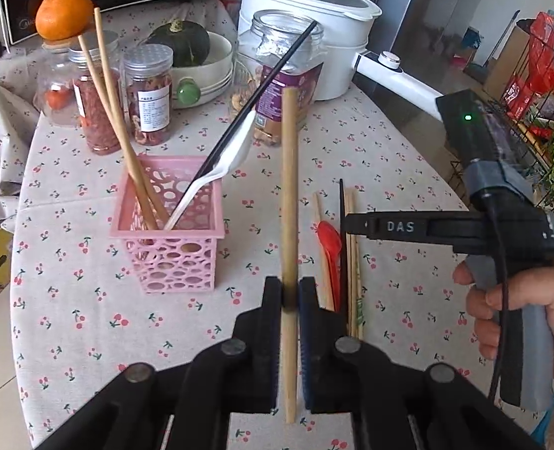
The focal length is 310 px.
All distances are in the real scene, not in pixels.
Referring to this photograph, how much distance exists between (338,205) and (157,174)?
218mm

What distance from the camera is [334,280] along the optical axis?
0.298 metres

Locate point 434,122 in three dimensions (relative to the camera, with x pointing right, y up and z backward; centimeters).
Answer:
(70.2, 45.4, -118.6)

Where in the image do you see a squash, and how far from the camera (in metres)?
[193, 56], 0.371 metres

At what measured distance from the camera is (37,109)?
1.305 ft

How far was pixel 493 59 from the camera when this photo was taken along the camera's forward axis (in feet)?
5.819

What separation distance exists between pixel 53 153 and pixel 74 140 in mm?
36

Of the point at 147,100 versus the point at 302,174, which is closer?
the point at 147,100

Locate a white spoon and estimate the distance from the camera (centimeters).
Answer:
[223,168], 20.6 centimeters

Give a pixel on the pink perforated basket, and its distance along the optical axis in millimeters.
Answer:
(170,240), 200 millimeters

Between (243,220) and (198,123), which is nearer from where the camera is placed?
(243,220)

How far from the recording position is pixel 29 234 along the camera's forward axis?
25.5 cm

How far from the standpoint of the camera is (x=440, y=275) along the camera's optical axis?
326 mm

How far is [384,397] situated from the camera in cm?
5.9

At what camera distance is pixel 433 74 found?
0.933 m

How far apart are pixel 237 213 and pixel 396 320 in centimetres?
20.4

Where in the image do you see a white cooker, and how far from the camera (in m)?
(309,11), 0.336 m

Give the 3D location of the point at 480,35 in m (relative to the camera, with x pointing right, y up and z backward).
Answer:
(1.688, 1.561, -1.758)

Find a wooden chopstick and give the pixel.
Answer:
(288, 196)

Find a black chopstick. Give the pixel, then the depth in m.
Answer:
[261, 89], 0.208 m

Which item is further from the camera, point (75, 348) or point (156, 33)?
point (156, 33)

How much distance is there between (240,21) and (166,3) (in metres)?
0.204

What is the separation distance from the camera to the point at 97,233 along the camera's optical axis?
280 millimetres
